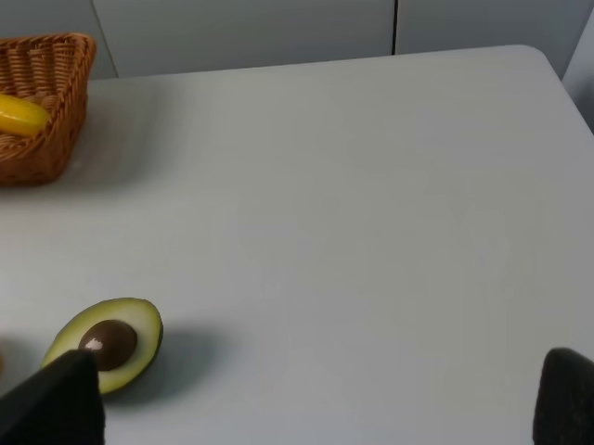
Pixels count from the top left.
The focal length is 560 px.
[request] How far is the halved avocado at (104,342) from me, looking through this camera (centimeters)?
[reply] It's about 37.8cm away.
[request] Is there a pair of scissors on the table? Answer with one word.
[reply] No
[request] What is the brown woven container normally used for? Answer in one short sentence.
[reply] It is normally used for holding or carrying things such as food.
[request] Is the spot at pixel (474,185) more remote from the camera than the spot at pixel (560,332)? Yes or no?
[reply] Yes
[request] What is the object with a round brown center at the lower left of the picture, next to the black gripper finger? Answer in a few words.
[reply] A halved avocado
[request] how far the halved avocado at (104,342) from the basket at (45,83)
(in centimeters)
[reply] ~39.5cm
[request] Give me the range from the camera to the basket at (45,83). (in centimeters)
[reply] It's about 65.0cm away.
